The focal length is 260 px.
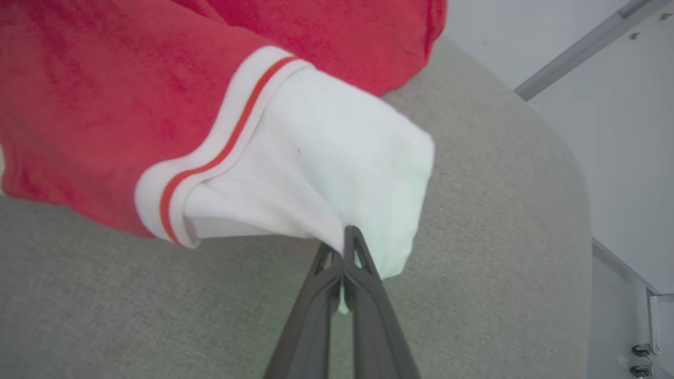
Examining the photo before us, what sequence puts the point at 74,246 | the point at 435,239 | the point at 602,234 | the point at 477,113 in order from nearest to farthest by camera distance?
1. the point at 74,246
2. the point at 435,239
3. the point at 477,113
4. the point at 602,234

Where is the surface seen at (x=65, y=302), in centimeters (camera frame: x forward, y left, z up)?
(12.3, 13.6, -5.7)

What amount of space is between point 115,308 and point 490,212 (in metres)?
0.278

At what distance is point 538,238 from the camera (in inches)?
9.98

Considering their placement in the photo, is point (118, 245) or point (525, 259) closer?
point (118, 245)

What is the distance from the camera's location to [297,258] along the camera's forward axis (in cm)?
16.1

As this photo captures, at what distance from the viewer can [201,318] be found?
14.0cm

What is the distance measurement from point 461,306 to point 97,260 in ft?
0.763

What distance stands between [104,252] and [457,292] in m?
0.227

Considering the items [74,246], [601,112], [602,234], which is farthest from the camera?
[602,234]

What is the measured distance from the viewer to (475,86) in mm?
290

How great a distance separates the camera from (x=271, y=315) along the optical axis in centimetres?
15.1

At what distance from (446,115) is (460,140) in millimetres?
28

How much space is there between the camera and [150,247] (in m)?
0.139

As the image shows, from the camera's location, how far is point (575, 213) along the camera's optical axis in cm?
30.2

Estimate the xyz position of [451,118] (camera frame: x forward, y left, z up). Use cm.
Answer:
(25.2, -11.3, 6.8)

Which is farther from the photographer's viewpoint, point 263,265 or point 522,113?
point 522,113

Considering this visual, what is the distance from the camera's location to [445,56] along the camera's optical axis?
28.6cm

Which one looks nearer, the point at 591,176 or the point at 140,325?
the point at 140,325

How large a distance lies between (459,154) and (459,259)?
0.097m

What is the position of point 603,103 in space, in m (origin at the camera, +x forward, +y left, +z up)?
(0.489, -0.532, 0.168)

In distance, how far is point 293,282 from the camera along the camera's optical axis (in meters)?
0.158
